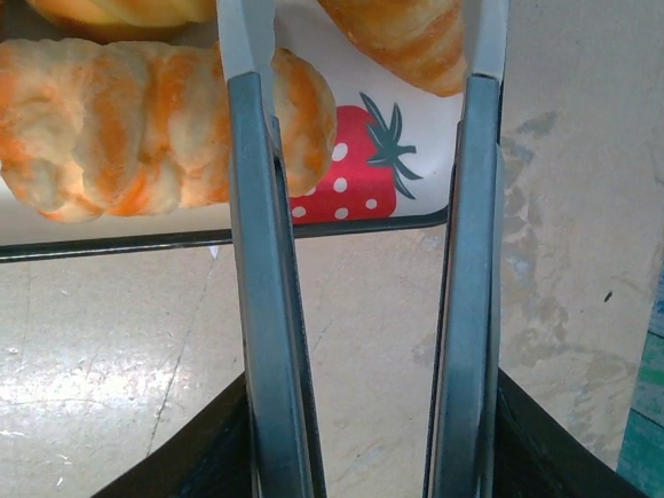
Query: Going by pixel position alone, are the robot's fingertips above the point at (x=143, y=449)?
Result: Yes
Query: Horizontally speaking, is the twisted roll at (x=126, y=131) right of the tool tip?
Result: No
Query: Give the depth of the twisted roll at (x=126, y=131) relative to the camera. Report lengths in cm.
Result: 13.6 centimeters
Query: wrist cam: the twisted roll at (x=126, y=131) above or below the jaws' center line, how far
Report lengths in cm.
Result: 3.7 centimeters up
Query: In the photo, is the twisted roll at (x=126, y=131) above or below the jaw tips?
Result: Above
